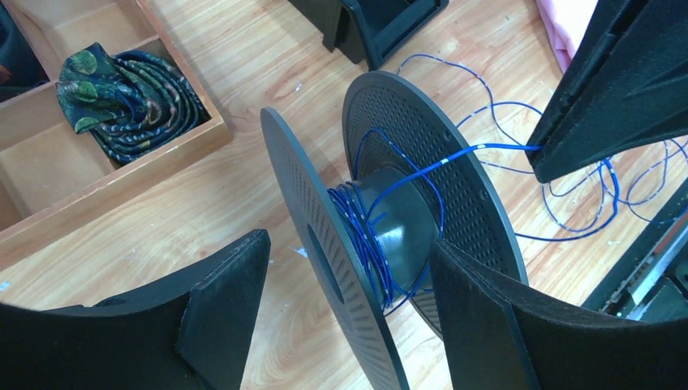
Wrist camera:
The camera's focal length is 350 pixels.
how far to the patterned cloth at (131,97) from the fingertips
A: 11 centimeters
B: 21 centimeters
B
